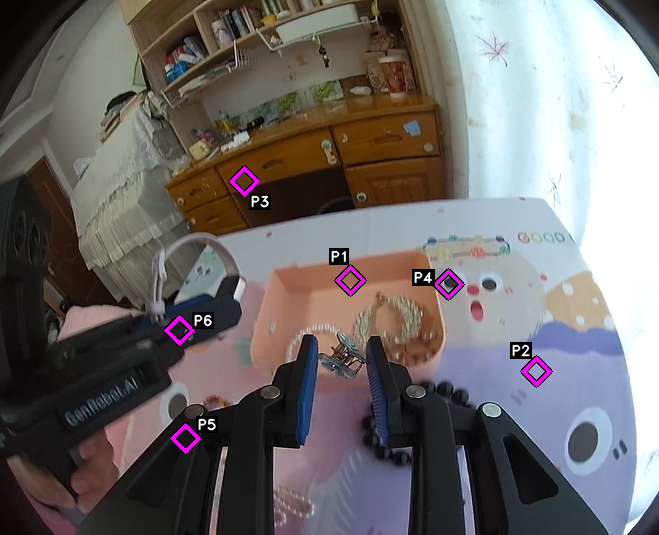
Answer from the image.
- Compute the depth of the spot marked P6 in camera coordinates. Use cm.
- about 10.3 cm
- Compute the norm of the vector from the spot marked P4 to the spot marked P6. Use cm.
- about 26.1 cm
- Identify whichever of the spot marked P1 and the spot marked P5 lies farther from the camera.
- the spot marked P1
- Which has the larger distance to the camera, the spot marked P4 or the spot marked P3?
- the spot marked P3
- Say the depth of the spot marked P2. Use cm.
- about 17.5 cm
